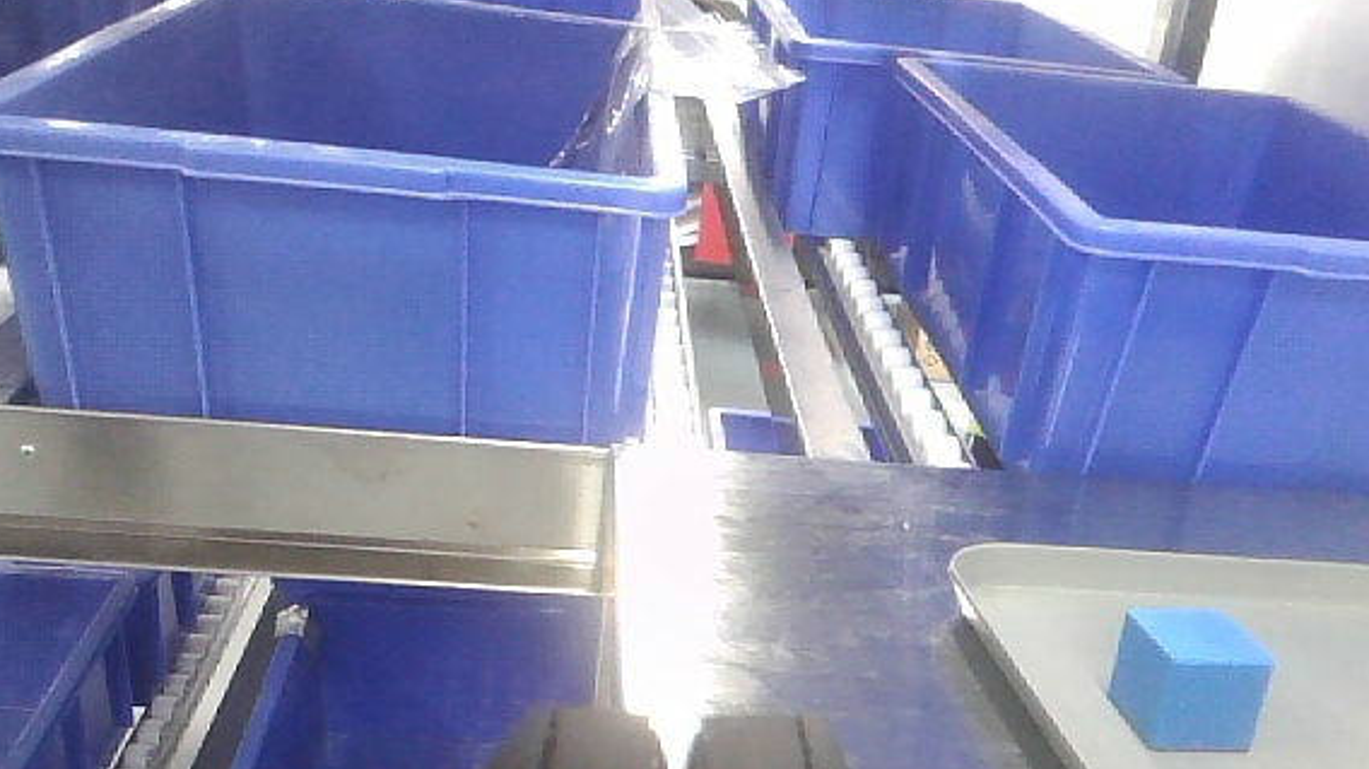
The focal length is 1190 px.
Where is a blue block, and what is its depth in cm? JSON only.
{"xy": [1194, 676], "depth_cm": 38.3}
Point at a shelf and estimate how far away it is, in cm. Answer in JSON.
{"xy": [268, 480], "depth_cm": 63.7}
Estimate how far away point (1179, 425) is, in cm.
64.3
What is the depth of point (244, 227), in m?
0.570
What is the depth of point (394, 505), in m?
0.649
